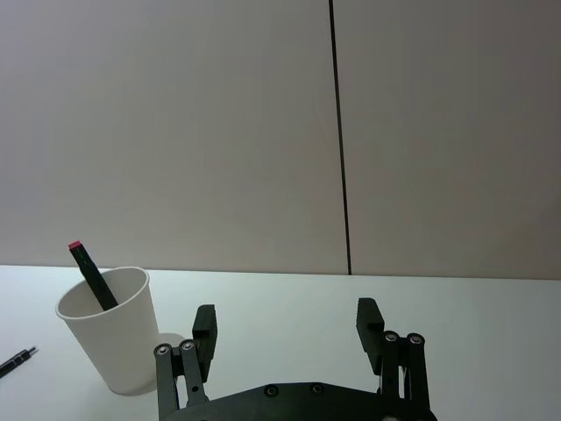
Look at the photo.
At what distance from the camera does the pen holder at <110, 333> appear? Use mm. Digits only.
325
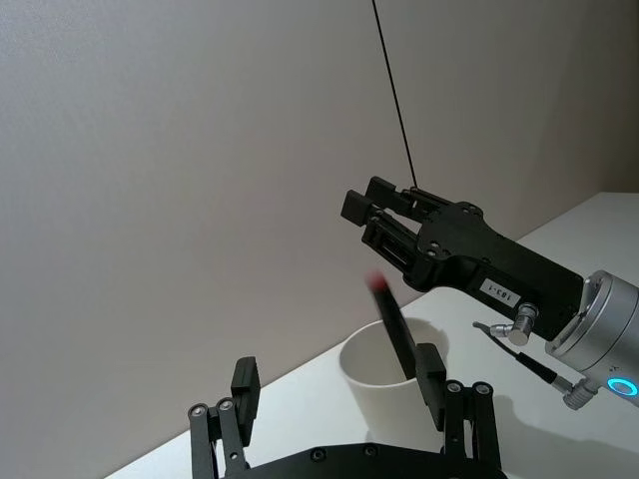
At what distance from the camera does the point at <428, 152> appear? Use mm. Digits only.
564
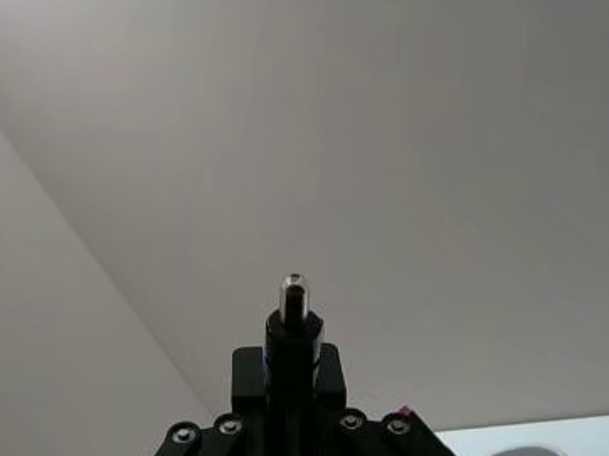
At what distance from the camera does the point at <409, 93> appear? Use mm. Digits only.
466
